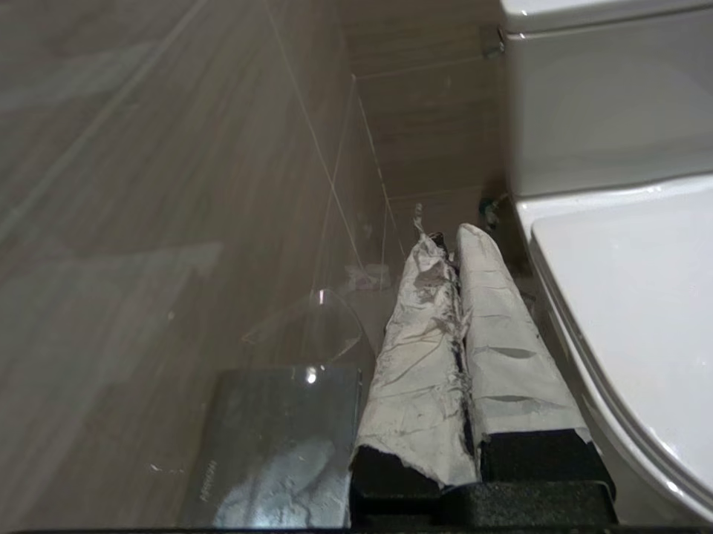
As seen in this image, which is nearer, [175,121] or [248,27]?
[175,121]

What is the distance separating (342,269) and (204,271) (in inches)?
14.43

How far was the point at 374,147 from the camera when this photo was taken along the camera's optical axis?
42.94 inches

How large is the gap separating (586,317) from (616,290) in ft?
0.201

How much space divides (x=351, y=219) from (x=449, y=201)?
444 millimetres

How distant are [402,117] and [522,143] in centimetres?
34.4

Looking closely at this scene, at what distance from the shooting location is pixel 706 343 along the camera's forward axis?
531mm

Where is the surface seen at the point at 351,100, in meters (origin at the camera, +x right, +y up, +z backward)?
(-0.005, 0.317, -0.923)

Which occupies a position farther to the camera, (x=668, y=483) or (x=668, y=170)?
(x=668, y=170)

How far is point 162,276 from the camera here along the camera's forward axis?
1.052ft

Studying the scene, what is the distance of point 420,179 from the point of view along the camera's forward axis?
1140 millimetres

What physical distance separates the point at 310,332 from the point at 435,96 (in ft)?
2.072

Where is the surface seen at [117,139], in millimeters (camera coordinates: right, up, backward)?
(-138, 75, -298)

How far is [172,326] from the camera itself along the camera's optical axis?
32.4 cm

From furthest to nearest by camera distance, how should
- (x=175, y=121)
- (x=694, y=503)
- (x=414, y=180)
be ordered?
(x=414, y=180) → (x=694, y=503) → (x=175, y=121)

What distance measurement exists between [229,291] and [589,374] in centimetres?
45.5

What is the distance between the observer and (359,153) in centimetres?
94.7

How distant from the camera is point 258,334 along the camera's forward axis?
0.435 metres

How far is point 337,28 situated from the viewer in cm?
87.2

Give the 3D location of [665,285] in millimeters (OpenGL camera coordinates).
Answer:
(409, -25, -596)

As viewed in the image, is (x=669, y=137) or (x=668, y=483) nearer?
(x=668, y=483)

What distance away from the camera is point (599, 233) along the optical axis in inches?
27.04

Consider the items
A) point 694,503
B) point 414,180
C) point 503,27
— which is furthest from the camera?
point 414,180
